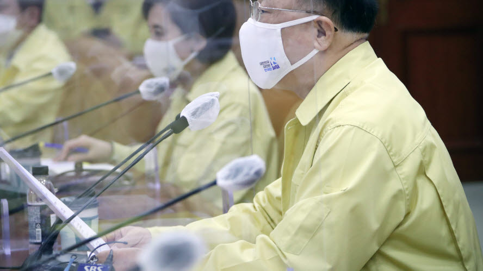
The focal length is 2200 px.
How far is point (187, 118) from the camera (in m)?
3.937
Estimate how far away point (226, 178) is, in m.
3.696
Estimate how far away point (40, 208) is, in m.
4.023
